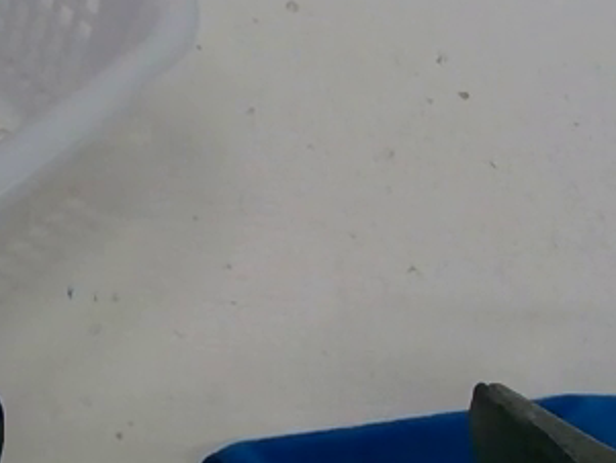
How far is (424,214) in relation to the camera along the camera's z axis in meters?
0.40

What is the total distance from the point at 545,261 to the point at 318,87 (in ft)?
0.48

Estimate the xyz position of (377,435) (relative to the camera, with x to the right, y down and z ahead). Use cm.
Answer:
(2.8, 8.3, 32.1)

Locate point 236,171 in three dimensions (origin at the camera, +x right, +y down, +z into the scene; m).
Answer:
(-0.034, -0.028, 0.380)

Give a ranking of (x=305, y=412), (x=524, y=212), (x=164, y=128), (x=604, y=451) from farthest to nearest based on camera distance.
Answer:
(x=524, y=212)
(x=164, y=128)
(x=305, y=412)
(x=604, y=451)

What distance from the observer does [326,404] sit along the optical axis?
1.087ft

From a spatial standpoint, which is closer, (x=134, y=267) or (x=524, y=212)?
(x=134, y=267)

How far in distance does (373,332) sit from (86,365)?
4.95 inches

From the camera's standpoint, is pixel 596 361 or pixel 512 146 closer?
pixel 596 361

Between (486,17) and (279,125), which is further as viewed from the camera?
(486,17)

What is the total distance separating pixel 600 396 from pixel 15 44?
0.988 ft

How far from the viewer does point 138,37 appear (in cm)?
28.2

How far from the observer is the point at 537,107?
0.47 m

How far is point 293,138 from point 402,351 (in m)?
0.12

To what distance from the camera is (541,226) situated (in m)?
0.42

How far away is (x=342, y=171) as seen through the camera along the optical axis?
40.0cm

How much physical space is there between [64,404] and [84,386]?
1.1 cm

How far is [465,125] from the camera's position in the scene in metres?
0.44

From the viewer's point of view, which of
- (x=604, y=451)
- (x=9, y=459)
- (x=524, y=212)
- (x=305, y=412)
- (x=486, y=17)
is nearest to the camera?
(x=604, y=451)

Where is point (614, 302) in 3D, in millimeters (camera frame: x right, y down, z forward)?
(156, 36, 409)

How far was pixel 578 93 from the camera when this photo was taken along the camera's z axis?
1.593 ft

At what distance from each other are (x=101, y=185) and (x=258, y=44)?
0.13m

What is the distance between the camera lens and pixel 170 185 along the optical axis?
0.36 metres
